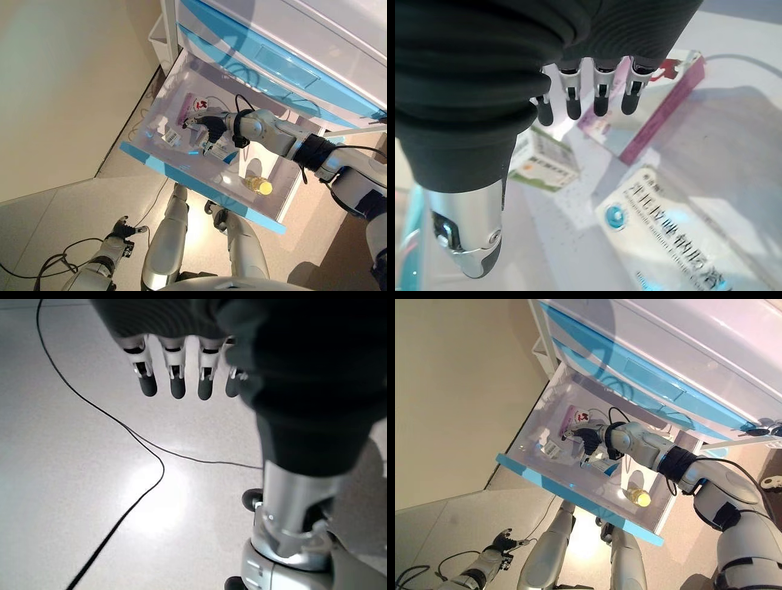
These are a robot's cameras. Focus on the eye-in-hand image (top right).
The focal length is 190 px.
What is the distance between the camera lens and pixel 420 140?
0.166 feet

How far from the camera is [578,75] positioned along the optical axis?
112 millimetres

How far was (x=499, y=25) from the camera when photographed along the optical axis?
1.75 inches

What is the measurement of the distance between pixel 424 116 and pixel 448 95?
0.40 inches

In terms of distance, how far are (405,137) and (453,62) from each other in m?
0.025

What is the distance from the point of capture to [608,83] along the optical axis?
113mm

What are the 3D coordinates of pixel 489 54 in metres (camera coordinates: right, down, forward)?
(-0.024, -0.023, 0.047)

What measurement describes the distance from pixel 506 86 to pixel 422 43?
0.019 metres

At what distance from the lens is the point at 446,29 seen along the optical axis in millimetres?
40

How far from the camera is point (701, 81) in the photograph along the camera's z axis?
186mm

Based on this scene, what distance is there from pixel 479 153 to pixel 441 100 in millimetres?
19

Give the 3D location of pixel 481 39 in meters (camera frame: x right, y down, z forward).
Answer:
(-0.025, -0.026, 0.044)

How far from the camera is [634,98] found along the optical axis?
0.118m

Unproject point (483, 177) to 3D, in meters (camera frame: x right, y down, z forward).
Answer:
(-0.035, 0.010, 0.065)

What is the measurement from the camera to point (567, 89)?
11.9 cm

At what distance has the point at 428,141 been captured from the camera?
0.051 metres
